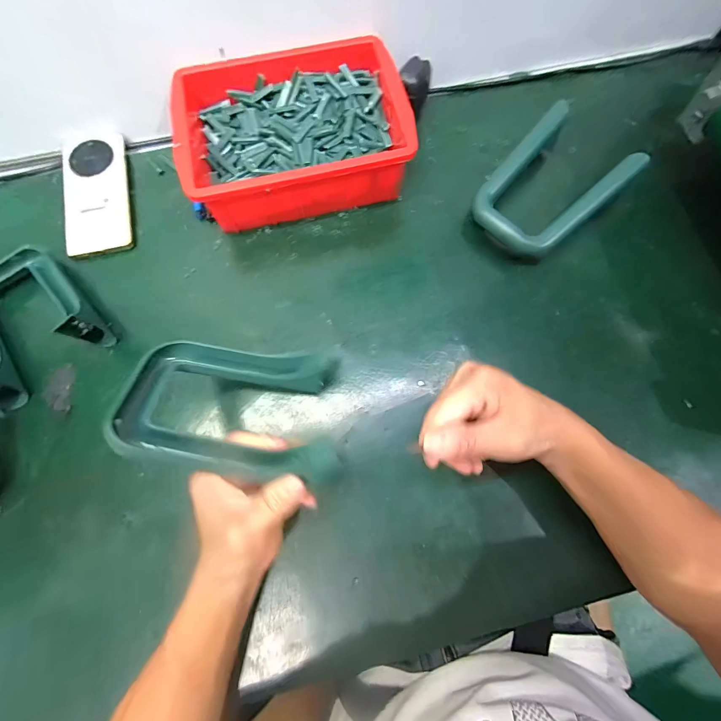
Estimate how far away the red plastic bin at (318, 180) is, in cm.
38.0
